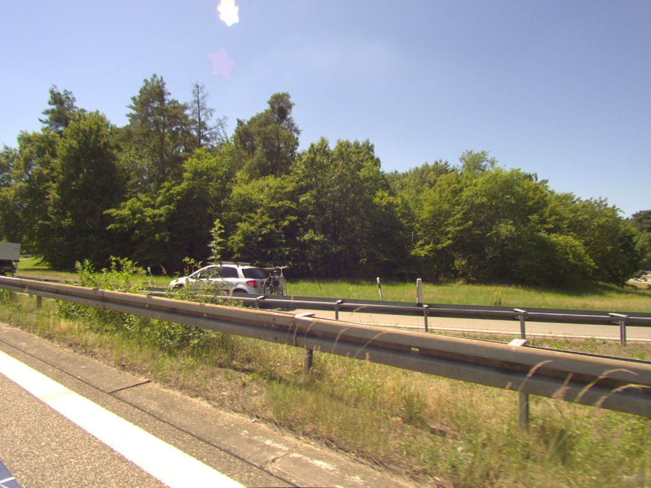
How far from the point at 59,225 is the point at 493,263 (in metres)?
40.4

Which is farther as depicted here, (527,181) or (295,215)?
(527,181)

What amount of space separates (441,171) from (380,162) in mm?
11548

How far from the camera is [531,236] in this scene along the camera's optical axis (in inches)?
1341

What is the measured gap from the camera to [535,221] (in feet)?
127

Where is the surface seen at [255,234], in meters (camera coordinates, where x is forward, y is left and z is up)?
(32.44, 5.68, 0.70)

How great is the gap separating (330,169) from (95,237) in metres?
21.3

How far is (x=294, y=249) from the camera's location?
33250 millimetres

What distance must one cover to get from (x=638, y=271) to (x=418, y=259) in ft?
94.9

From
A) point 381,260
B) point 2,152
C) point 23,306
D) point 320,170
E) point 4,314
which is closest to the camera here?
point 4,314

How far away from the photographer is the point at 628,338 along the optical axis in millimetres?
10526

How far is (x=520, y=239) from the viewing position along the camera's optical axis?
120 feet

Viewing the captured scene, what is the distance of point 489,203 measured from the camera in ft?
117

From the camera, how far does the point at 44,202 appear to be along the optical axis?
3640 centimetres

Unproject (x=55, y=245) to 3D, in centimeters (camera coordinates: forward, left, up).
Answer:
(3881, 2704, -13)

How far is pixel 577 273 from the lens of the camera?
37136 mm

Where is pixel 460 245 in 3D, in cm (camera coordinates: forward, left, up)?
(3685, -1187, -10)

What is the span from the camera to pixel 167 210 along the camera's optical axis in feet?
106

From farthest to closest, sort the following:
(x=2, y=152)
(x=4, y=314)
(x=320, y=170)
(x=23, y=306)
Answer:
(x=2, y=152), (x=320, y=170), (x=23, y=306), (x=4, y=314)

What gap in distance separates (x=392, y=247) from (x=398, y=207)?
3.81m

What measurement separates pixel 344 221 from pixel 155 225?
16.4 metres

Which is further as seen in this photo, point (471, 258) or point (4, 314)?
point (471, 258)

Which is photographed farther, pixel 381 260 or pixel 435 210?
pixel 435 210
